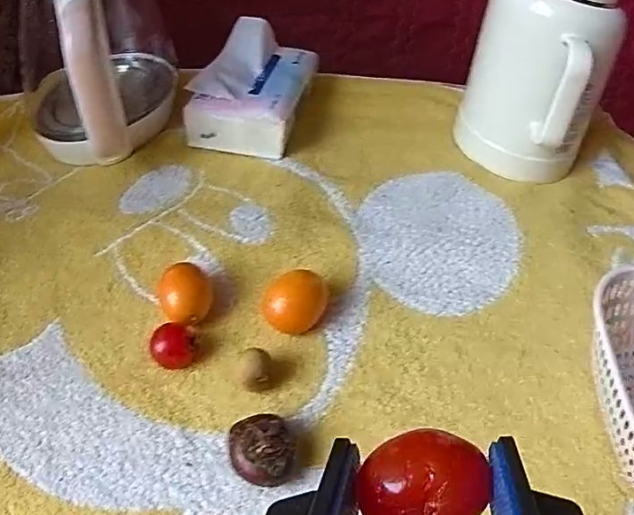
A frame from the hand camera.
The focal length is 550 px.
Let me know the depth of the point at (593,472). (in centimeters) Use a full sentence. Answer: From the viewpoint of this photo, the point at (593,472) is 28.5 cm away.
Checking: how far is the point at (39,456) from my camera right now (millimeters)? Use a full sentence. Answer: Looking through the camera, the point at (39,456) is about 290 mm away.
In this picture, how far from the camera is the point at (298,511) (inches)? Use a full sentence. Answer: In this image, the depth of the point at (298,511) is roughly 3.7 in.
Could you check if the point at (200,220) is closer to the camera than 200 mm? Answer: Nope
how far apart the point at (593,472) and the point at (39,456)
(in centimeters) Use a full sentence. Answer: A straight line from the point at (593,472) to the point at (39,456) would be 34.6 cm long.
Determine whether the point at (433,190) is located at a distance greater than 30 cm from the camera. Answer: Yep
